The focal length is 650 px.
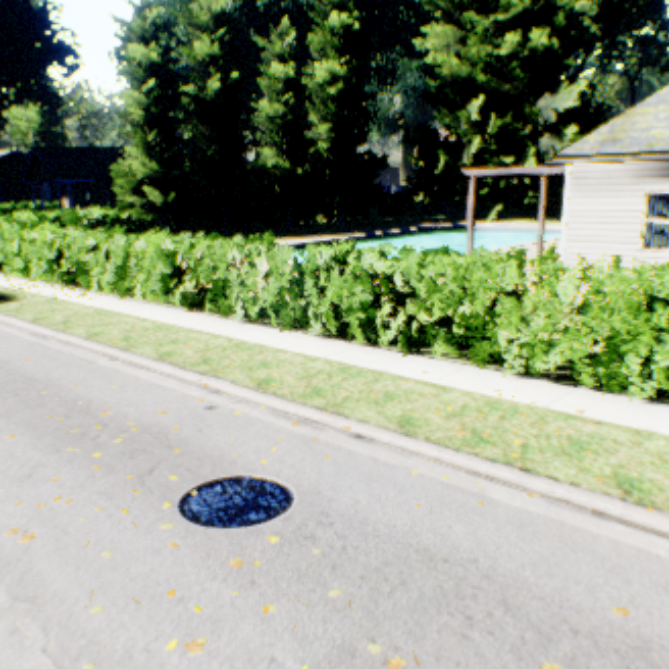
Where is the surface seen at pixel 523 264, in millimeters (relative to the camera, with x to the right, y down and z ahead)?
(2945, -1060, 10437)

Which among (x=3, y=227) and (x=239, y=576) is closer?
(x=239, y=576)

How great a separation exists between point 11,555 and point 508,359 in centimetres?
718

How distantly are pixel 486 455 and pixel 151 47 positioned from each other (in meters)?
33.3

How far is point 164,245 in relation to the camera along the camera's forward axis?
16110 millimetres

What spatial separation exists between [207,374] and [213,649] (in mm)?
6433

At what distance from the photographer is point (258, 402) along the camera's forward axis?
9.27 meters

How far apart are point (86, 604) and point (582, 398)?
675 cm

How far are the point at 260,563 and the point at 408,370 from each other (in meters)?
5.60

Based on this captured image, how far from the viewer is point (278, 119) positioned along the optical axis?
41.1m

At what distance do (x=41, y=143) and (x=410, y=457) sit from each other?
82.8 metres

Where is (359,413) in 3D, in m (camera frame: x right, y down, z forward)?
(0.32, 1.06, 8.48)

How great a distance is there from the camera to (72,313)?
15.9 m

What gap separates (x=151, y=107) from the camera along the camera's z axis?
35.1 m

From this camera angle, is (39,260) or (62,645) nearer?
(62,645)

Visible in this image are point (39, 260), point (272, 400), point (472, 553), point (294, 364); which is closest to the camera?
point (472, 553)

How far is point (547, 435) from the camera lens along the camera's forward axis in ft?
25.0

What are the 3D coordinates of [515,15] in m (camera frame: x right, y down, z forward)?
(11.30, -19.91, 43.06)

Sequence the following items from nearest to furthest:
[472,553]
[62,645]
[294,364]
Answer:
[62,645] < [472,553] < [294,364]

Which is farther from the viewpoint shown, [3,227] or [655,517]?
[3,227]

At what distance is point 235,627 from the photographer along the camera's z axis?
176 inches

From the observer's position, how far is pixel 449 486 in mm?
6628

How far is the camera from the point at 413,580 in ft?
16.5
